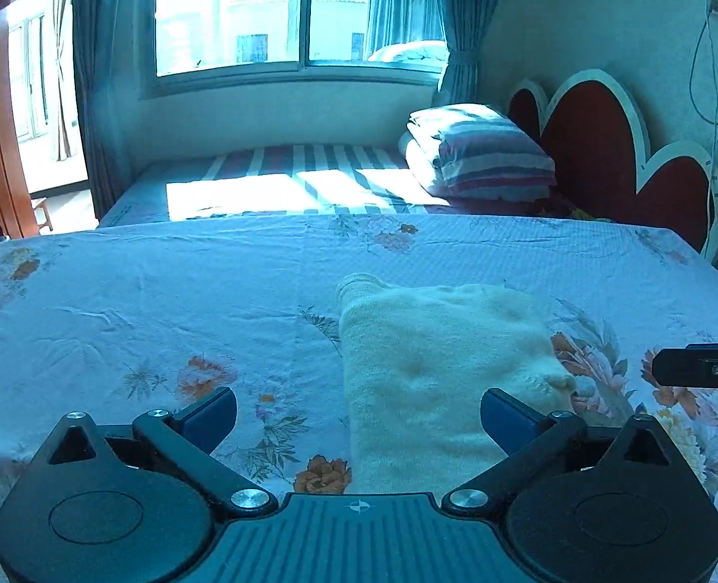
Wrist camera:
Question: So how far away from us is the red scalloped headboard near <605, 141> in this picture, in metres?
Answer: 1.175 m

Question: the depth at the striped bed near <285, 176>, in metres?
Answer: 1.562 m

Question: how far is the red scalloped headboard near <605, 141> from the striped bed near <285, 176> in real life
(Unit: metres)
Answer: 1.372 m

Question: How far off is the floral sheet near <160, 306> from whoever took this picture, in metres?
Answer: 0.397 m

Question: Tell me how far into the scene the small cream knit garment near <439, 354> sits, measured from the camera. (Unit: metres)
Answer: 0.304 m

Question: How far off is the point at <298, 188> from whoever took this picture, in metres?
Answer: 1.440 m

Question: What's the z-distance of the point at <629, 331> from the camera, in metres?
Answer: 0.398 m

